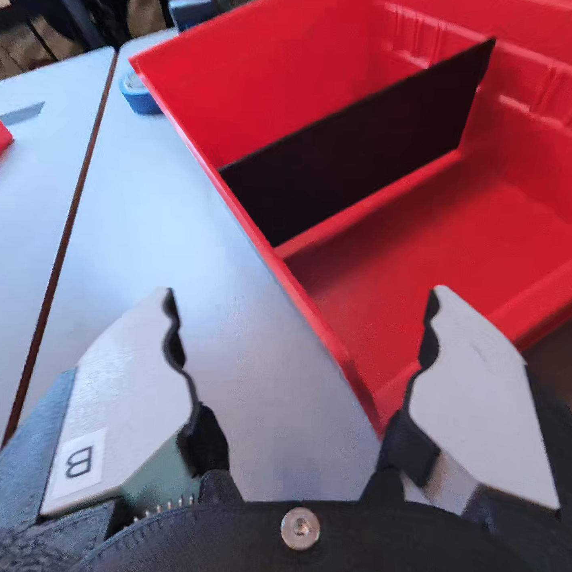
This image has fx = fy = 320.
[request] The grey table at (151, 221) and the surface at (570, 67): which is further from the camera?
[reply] The grey table at (151, 221)
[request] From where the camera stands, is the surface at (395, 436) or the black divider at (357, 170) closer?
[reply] The surface at (395, 436)
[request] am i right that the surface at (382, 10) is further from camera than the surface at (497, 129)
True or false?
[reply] True
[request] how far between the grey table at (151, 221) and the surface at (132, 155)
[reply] About 122 millimetres
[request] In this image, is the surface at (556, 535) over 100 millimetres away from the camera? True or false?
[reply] False
